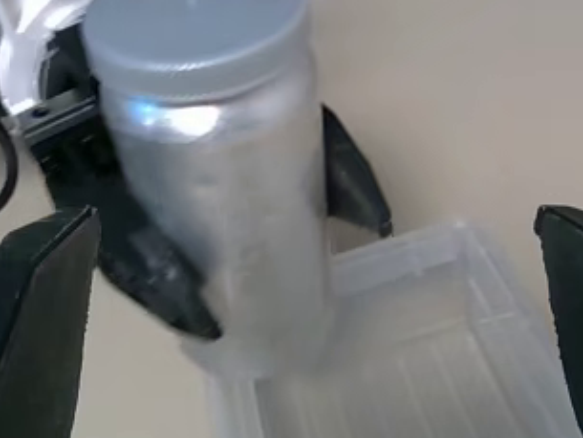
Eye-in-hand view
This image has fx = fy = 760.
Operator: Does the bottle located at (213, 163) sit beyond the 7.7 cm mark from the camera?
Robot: yes
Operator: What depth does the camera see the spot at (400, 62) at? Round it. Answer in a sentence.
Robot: The spot at (400, 62) has a depth from the camera of 39 cm.
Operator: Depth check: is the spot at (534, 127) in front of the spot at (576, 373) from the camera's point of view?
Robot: no
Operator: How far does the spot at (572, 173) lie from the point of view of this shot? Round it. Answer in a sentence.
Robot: In camera coordinates, the spot at (572, 173) has a depth of 30 cm.
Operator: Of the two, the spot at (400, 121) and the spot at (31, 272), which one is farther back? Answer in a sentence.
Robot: For the spot at (400, 121) versus the spot at (31, 272), the deeper object is the spot at (400, 121).
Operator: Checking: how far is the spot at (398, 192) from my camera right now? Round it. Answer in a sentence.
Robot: Along the camera's viewing axis, the spot at (398, 192) is 32 cm out.
